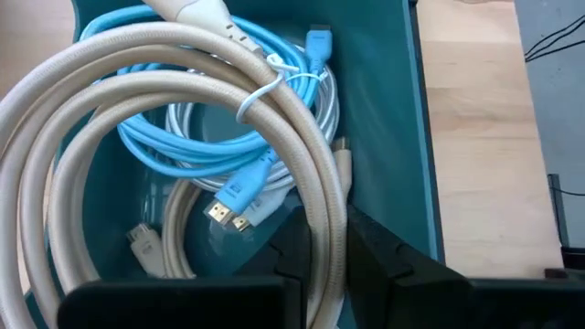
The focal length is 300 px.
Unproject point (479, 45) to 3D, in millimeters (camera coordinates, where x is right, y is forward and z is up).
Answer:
(178, 281, 117)

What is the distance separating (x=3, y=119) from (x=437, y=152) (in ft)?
0.90

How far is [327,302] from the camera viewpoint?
0.10 meters

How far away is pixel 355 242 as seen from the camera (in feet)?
0.26

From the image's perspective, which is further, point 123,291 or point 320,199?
point 320,199

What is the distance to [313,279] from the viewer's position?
0.09 m

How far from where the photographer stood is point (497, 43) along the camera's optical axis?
0.28 metres

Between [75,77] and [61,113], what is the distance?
0.01m

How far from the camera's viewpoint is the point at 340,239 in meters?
0.09

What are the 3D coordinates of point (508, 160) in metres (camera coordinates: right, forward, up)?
(0.190, 0.260, 0.006)

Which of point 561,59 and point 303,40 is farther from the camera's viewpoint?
point 561,59

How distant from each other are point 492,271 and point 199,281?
27.7 cm

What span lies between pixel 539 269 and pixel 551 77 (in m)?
1.24

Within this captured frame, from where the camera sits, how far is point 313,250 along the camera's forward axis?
3.69 inches

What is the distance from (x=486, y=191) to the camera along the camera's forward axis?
25.4 centimetres

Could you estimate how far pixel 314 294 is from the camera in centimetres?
9.4

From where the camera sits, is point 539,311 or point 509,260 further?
point 509,260
